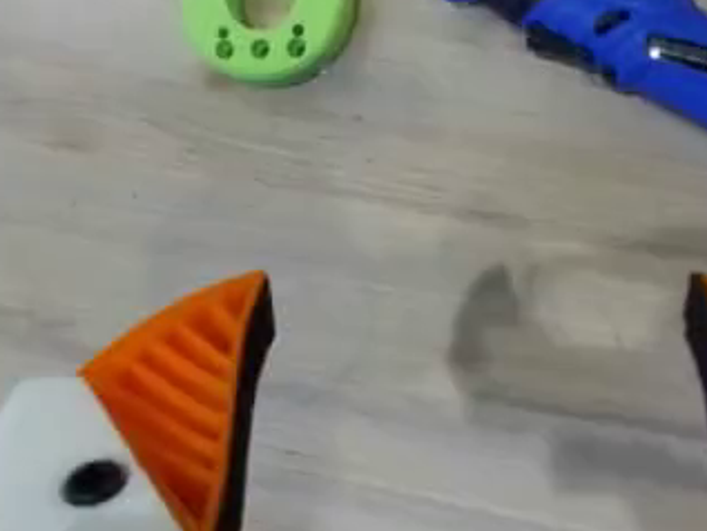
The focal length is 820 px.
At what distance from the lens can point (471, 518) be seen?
1.373 ft

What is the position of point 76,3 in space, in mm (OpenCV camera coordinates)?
(-150, -145, 478)

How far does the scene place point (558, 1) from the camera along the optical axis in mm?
372

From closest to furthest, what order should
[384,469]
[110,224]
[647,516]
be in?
1. [647,516]
2. [384,469]
3. [110,224]

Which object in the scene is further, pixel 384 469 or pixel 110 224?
pixel 110 224

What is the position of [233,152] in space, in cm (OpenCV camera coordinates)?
(-6.3, -6.1, 45.3)

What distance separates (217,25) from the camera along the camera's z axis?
1.424 ft

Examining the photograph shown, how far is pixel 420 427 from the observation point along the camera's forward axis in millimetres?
426

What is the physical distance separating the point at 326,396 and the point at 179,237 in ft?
0.386

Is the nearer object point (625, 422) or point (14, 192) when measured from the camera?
point (625, 422)

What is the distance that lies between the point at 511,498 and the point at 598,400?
0.068m

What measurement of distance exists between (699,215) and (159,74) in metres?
0.297

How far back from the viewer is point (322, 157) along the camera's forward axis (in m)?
0.440

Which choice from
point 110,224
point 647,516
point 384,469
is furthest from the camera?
point 110,224

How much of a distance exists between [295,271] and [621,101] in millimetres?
192

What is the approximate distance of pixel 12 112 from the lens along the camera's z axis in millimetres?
487

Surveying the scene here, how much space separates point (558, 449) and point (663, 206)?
0.135 m

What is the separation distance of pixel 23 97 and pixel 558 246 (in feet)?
1.008

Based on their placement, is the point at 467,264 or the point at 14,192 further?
the point at 14,192

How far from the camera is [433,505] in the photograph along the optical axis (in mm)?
424

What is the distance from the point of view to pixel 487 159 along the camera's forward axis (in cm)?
41.7

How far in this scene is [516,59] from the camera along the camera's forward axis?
0.414 meters

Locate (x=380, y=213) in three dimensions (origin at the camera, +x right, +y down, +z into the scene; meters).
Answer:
(0.015, -0.028, 0.432)
